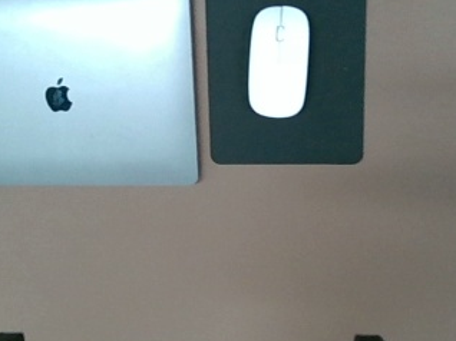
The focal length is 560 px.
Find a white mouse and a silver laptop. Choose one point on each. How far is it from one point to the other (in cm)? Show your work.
White mouse: at (278, 60), depth ≈ 55.8 cm
Silver laptop: at (62, 89), depth ≈ 60.8 cm
Offset in the image plane ≈ 23.3 cm
Depth offset = 60.8 − 55.8 = 5.0 cm
Total distance = √(offset in the image plane² + depth offset²) = √(23.3² + 5.0²) = 23.8 cm
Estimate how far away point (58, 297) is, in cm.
67.3
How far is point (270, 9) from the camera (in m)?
0.56
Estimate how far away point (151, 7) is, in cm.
57.5
